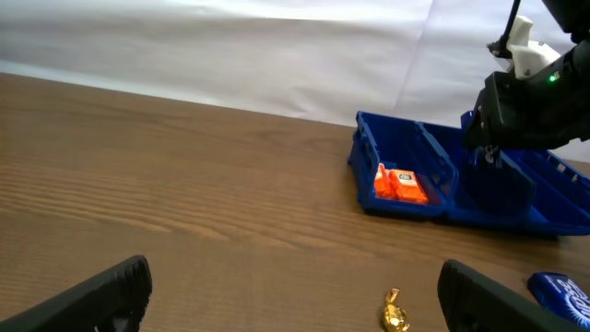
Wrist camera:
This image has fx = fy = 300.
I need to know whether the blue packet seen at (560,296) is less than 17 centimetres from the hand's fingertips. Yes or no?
No.
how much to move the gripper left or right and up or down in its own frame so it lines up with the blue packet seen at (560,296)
Right: 25.4 centimetres, then down: 16.7 centimetres.
